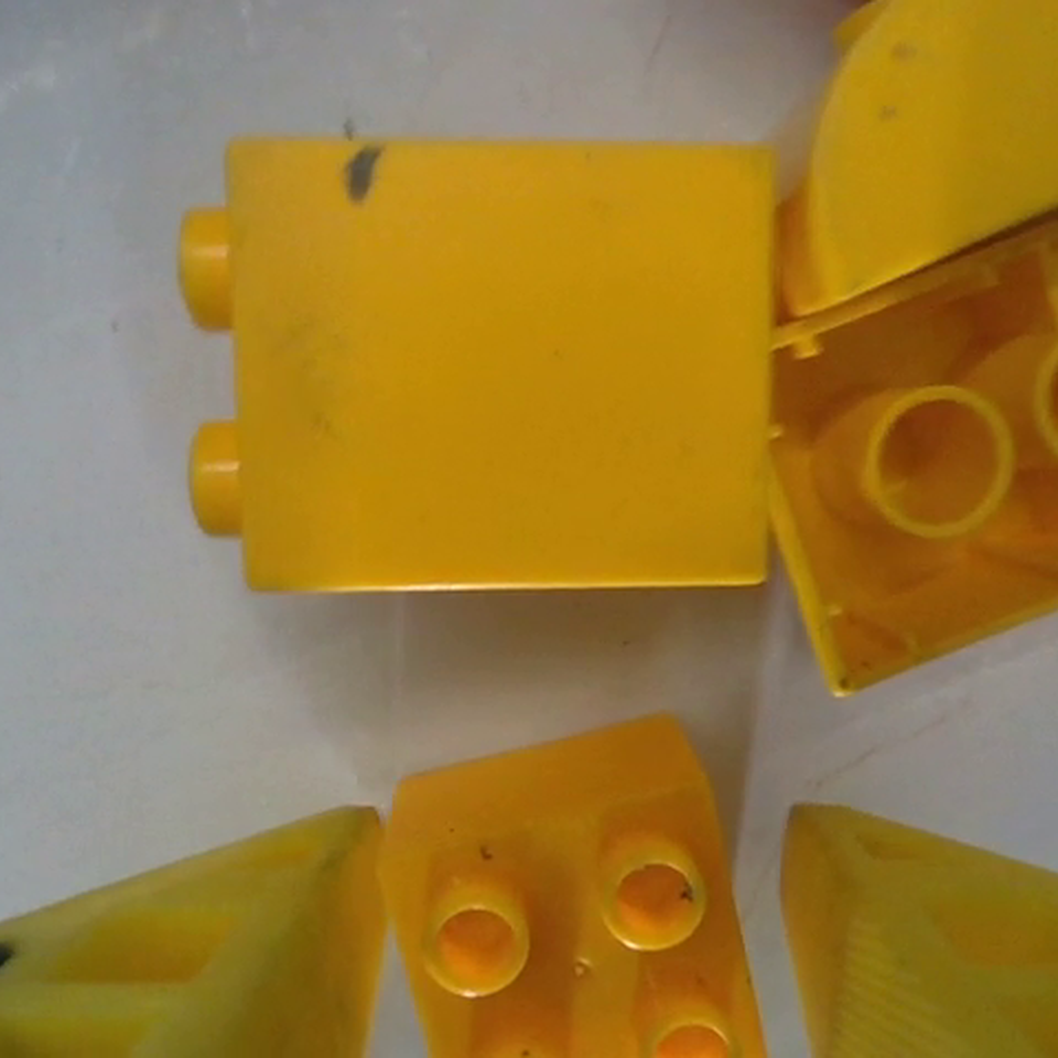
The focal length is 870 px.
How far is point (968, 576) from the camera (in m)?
0.08
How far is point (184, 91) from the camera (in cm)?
8.7
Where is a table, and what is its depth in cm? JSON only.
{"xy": [40, 662], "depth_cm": 9.3}
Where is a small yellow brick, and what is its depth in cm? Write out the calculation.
Location: (565, 893)
Edge pixels: (399, 947), (730, 882)
Size in pixels = √((730 − 399)² + (947 − 882)²) = 337 px
Physical size ≈ 3.2 cm
Depth = focal length × physical size ÷ size in pixels = 870 × 3.2 ÷ 337 = 8.3 cm
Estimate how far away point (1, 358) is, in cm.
8.9
